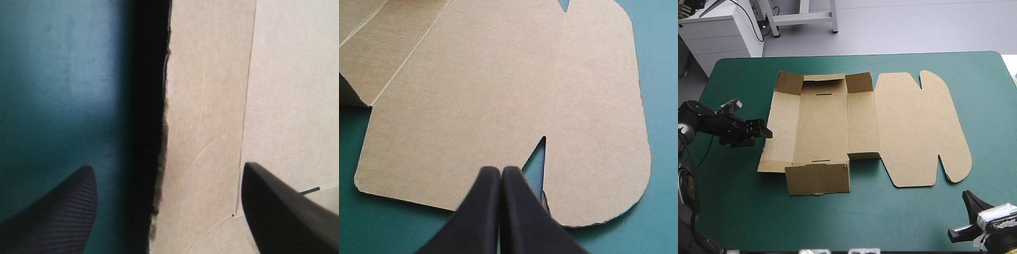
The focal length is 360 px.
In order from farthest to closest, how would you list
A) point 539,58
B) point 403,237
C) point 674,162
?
1. point 539,58
2. point 674,162
3. point 403,237

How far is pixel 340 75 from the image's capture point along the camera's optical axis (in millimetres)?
322

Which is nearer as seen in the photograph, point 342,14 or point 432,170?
point 432,170

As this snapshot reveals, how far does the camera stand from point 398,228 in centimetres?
27.9

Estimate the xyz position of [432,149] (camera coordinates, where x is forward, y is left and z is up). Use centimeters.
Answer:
(33.5, 7.1, -2.1)

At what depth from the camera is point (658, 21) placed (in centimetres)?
54.5

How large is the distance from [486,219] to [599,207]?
0.237 metres

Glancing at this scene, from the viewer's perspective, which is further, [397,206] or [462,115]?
[462,115]

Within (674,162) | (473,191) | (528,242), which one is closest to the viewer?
(528,242)

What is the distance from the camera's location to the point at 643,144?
360 millimetres

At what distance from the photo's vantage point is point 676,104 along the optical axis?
0.408m

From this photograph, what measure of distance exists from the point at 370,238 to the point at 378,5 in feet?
1.251

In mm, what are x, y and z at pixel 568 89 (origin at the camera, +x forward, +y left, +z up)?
(414, -70, 44)

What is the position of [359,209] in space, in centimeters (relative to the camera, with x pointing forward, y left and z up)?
(28.8, 11.9, -6.5)

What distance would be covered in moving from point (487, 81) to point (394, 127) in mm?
121

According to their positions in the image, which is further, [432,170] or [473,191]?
[432,170]

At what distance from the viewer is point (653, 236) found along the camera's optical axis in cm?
29.2

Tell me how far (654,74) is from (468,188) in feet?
0.920

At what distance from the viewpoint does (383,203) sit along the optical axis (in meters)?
0.293

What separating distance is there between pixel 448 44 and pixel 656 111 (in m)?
0.267

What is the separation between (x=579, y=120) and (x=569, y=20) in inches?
8.66

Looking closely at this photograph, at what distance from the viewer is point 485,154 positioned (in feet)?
1.102

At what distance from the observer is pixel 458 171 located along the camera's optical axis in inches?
12.58
